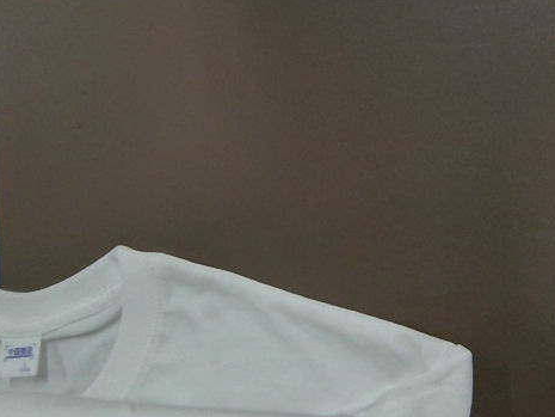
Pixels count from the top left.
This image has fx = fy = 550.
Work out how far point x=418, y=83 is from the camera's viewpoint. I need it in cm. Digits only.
28.0
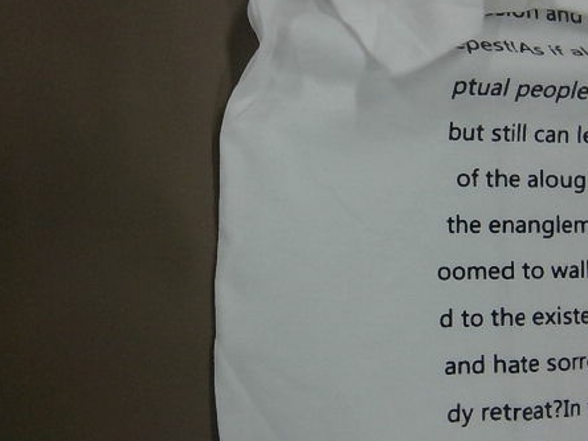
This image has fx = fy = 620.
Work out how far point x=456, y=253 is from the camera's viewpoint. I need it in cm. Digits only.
29.7
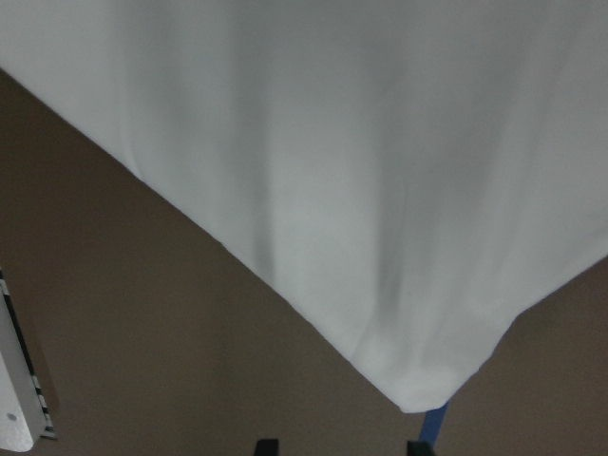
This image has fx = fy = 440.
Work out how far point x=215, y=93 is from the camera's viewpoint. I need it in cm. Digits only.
18.8
